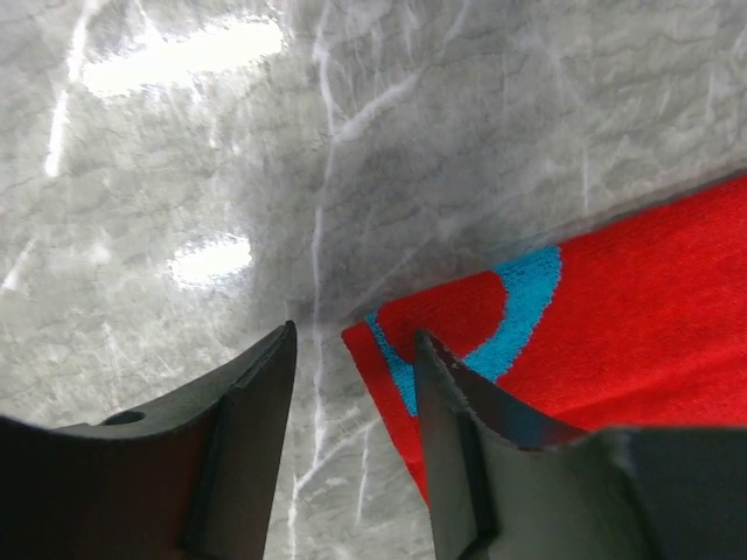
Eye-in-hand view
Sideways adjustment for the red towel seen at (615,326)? 9.3 cm to the right.
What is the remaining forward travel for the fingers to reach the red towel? ~1.2 cm.
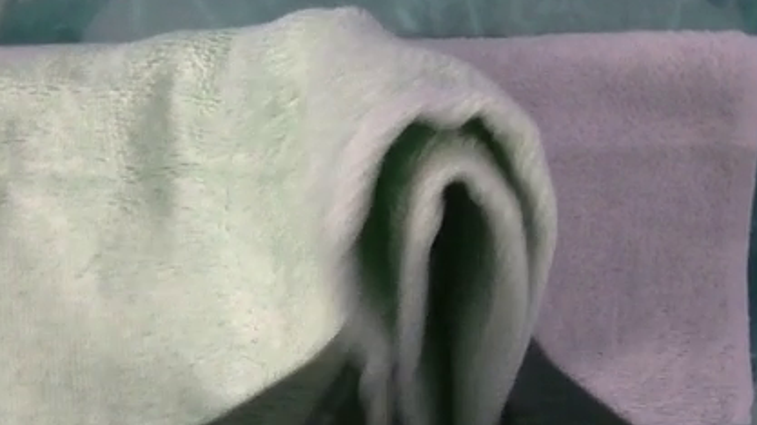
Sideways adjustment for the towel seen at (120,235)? 8.9 cm to the left.
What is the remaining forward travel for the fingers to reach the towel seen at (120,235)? ~4.1 cm.
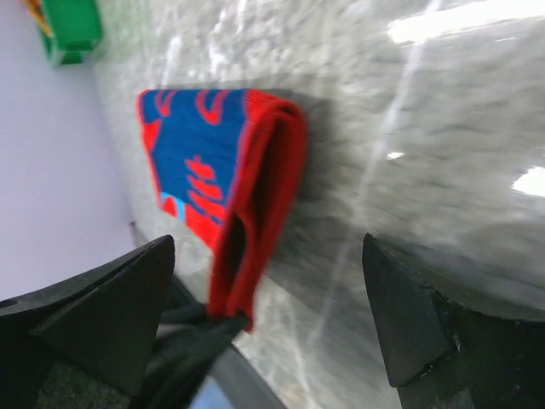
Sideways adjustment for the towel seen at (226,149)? 2.8 cm to the left.
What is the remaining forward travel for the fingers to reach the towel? ~7.5 cm.
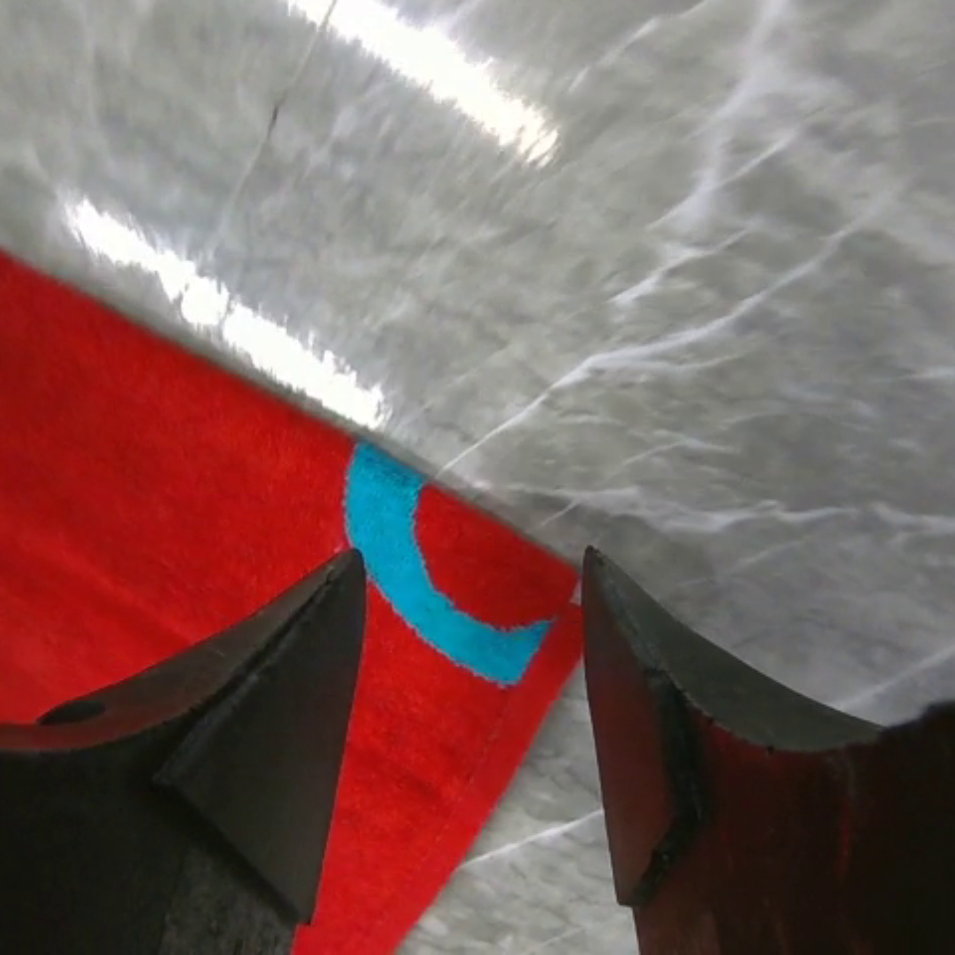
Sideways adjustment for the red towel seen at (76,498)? 10.7 cm to the left.
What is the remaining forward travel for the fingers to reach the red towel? ~4.5 cm.
